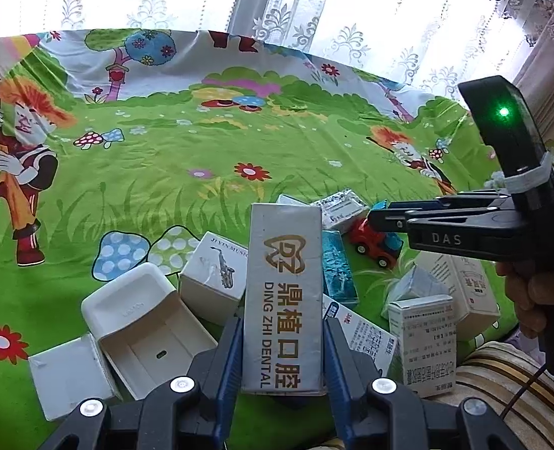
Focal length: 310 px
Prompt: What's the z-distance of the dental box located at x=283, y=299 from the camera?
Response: The distance between the lens and the dental box located at x=283, y=299 is 11.5 centimetres.

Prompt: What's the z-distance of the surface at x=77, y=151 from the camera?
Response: The distance between the lens and the surface at x=77, y=151 is 29.0 centimetres.

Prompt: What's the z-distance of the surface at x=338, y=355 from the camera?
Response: The distance between the lens and the surface at x=338, y=355 is 9.3 centimetres.

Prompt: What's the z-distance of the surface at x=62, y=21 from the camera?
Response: The distance between the lens and the surface at x=62, y=21 is 40.0 centimetres.

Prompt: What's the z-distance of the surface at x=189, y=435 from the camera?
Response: The distance between the lens and the surface at x=189, y=435 is 6.1 centimetres.

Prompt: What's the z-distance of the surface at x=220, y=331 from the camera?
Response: The distance between the lens and the surface at x=220, y=331 is 20.3 centimetres.

